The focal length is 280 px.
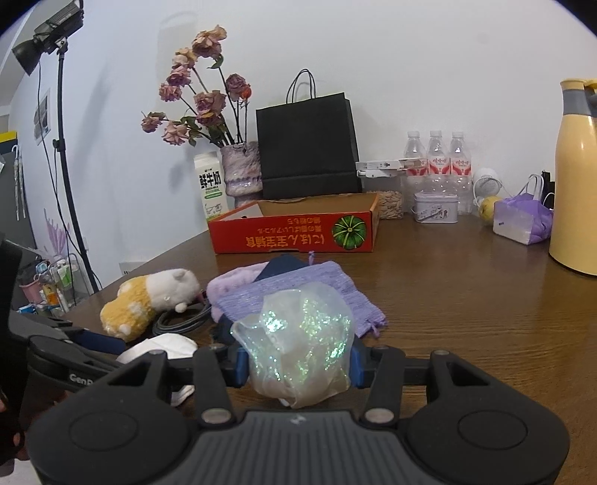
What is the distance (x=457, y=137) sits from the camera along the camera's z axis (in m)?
0.567

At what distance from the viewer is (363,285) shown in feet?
1.149

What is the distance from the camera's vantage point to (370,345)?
0.239 metres

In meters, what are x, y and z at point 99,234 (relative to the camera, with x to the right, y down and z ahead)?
(-1.100, -0.194, 1.229)

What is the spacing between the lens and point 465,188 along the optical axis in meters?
0.598

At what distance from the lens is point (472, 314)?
25.0 cm

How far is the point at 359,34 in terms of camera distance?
0.551 metres

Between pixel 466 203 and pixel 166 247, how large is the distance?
3.613 feet

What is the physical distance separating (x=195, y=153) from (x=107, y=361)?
0.898 meters

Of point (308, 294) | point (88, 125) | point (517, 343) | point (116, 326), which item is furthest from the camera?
point (88, 125)

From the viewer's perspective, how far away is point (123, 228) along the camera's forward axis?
1.140 meters

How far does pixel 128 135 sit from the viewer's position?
3.045 feet

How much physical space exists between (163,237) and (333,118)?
83.7 cm

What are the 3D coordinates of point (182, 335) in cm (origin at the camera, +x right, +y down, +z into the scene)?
(-13.1, 7.4, 28.7)

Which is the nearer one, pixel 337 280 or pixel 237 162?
pixel 337 280

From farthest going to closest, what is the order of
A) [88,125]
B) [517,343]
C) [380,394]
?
[88,125] > [517,343] > [380,394]

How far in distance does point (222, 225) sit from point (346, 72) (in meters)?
0.542

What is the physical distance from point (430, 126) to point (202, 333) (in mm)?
715

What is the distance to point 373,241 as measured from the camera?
0.459m

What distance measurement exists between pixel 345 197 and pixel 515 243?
0.402 m

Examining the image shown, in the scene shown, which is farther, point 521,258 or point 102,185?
point 102,185

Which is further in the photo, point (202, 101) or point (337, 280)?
point (202, 101)

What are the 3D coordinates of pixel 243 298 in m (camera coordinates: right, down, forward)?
(-0.048, 0.025, 0.233)
